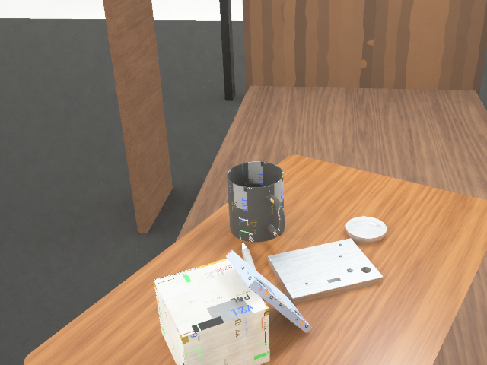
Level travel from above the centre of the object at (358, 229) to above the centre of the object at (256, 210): 17.5 centimeters
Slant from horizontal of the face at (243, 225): 90 deg
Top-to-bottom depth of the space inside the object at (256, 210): 9.5 centimeters
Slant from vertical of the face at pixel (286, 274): 90 deg
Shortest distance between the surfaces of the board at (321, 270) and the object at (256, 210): 2.8 centimeters
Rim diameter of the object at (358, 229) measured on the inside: 6.1 centimeters
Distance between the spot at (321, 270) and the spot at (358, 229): 13.7 centimeters
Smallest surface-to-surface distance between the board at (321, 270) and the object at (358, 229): 0.7 centimeters
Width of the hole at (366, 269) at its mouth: 1.5 centimeters
